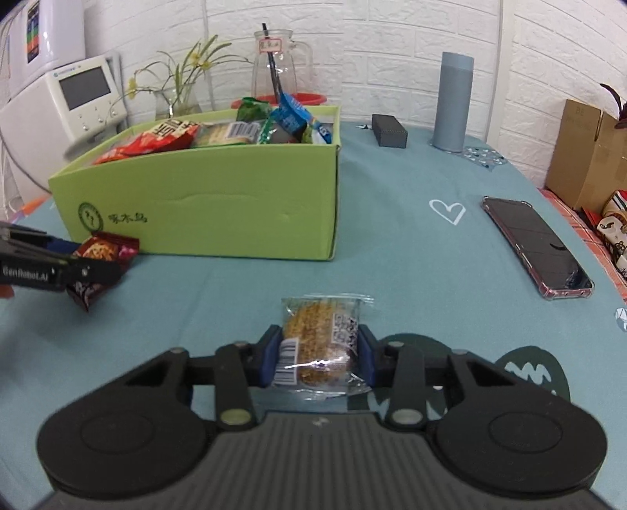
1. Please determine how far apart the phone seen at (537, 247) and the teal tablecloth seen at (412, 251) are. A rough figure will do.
About 14 centimeters.
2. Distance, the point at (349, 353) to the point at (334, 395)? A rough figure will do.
About 2 centimeters.
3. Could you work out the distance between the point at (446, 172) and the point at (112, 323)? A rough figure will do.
About 43 centimeters.
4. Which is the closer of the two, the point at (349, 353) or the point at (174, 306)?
The point at (349, 353).
